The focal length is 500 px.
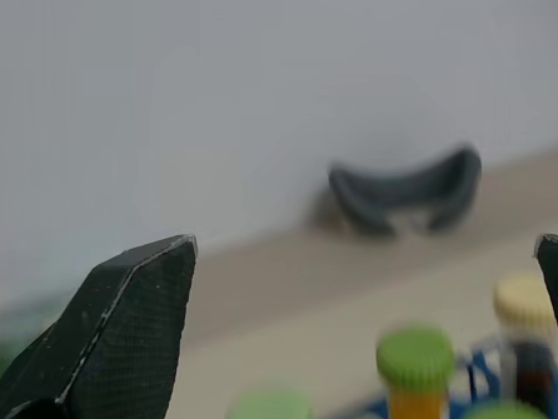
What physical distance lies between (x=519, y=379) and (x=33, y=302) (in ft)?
1.602

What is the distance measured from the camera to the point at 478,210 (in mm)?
590

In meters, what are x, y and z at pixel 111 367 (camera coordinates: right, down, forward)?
(-0.021, 0.020, 0.066)

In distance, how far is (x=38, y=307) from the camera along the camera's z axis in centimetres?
52.5

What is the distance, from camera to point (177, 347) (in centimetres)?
9.0

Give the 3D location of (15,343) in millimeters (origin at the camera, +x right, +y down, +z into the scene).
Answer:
(-225, 115, 442)

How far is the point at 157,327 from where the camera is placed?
0.262ft

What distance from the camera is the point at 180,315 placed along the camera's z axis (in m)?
0.094

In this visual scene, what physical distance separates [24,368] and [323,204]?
0.585m

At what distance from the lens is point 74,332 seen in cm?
6.5

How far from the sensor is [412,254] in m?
0.524

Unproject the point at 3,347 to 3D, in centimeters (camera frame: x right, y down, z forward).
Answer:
(-24.1, 12.1, 45.2)

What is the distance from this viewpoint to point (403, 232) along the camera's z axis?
574 mm

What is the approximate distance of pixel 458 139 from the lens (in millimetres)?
677
